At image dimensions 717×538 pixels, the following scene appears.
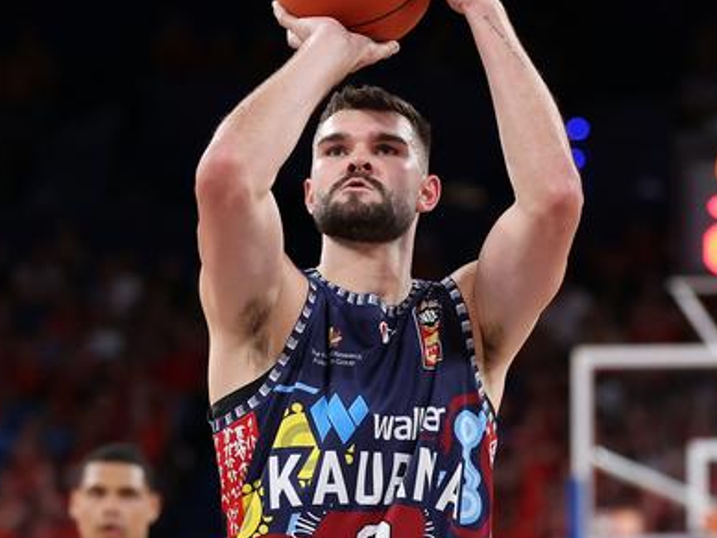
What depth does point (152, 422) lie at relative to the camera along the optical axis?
1825cm

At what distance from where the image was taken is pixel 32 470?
17.2m

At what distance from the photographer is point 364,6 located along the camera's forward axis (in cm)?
444

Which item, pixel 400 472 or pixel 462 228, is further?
pixel 462 228

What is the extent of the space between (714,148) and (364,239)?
30.6 ft

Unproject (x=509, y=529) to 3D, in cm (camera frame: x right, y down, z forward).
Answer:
(117, 202, 1658)

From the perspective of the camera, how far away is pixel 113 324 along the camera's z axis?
19.8 metres

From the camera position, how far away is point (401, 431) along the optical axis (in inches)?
166

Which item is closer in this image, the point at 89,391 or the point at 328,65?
the point at 328,65

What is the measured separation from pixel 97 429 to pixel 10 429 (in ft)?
3.05

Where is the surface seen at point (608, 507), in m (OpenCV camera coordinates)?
(1.90, 1.81, 16.24)

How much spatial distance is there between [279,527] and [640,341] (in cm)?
1471

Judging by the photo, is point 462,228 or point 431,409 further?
point 462,228

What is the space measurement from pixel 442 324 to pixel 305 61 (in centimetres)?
61

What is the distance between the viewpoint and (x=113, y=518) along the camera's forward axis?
24.1 ft

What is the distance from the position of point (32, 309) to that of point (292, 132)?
637 inches

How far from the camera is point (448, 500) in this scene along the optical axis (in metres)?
4.22

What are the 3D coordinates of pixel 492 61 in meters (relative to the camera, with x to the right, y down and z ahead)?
(0.27, -0.42, 4.34)

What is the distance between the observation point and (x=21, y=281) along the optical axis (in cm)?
2018

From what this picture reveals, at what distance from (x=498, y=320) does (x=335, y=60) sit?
63 centimetres

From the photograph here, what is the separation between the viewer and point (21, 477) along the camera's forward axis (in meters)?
17.2
